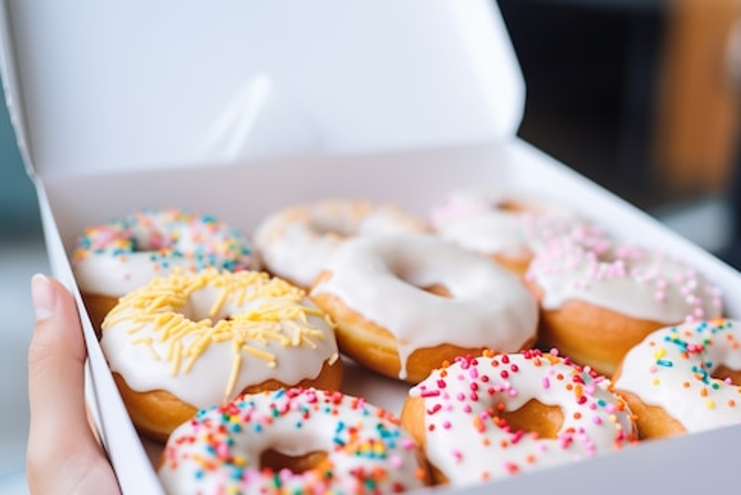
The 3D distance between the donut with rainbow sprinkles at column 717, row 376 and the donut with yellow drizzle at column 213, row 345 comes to 20.2 cm.
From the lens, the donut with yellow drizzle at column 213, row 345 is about 56.8 cm away.
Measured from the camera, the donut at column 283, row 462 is 53.9 cm away.
